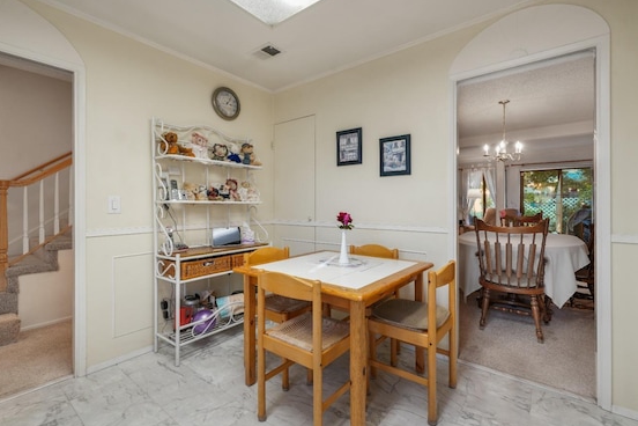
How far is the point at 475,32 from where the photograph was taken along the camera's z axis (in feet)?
7.17

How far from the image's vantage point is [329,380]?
6.91ft

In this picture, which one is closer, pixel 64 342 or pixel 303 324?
pixel 303 324

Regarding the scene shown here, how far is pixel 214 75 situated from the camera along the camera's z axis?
2955mm

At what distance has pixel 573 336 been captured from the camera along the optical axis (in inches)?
108

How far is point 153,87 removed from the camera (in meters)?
2.55

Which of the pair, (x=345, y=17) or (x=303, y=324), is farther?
(x=345, y=17)

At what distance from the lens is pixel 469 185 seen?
23.5ft

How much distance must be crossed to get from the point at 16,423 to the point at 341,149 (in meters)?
2.82

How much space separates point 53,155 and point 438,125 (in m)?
4.60

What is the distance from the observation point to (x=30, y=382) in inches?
83.2

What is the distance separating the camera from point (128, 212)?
2.43 meters

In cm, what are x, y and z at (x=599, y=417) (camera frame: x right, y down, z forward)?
(156, 113, 172)

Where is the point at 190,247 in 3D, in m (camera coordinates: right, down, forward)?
(-1.13, 0.29, 2.74)

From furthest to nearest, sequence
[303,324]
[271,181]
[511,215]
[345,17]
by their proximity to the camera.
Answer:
[511,215] → [271,181] → [345,17] → [303,324]

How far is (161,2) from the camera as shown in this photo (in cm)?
199

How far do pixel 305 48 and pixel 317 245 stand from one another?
184 cm

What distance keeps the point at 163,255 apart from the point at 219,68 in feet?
5.93

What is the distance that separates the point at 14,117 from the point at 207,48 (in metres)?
2.95

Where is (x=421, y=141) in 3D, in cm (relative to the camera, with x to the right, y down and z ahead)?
(83, -58, 246)

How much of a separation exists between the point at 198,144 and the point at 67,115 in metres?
2.82

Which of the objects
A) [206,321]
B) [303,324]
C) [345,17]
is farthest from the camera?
[206,321]
